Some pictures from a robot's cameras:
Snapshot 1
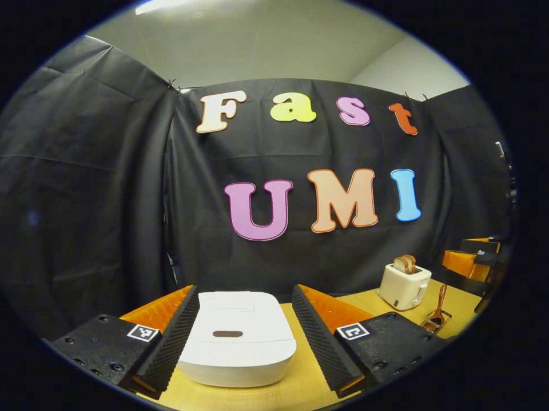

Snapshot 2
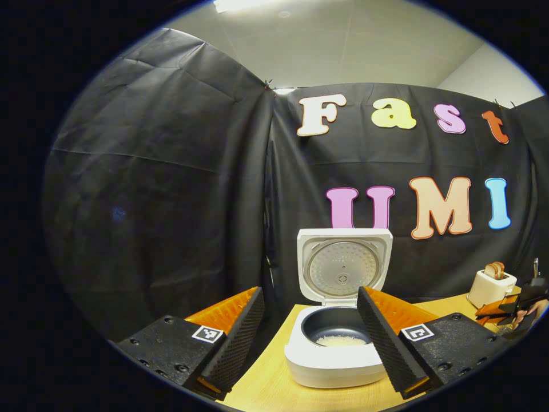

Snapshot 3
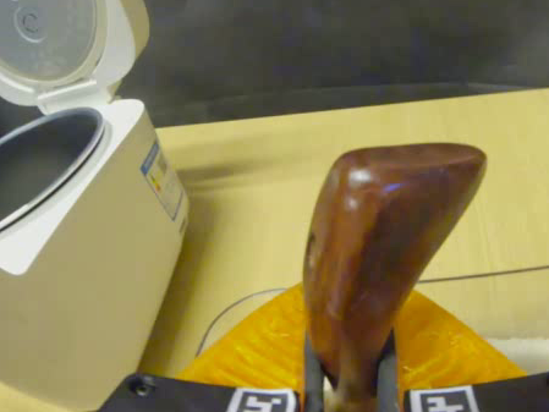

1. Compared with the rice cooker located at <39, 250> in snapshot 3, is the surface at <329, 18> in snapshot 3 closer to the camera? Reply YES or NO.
NO
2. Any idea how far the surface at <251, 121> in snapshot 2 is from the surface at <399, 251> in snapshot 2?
97.8 centimetres
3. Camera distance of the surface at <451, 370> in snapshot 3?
8.9 centimetres
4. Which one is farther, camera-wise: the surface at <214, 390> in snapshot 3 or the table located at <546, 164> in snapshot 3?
The table located at <546, 164> in snapshot 3
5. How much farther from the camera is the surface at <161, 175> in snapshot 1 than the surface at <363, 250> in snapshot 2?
27.0 centimetres
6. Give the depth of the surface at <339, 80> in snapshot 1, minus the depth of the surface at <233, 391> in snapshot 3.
63.9 centimetres
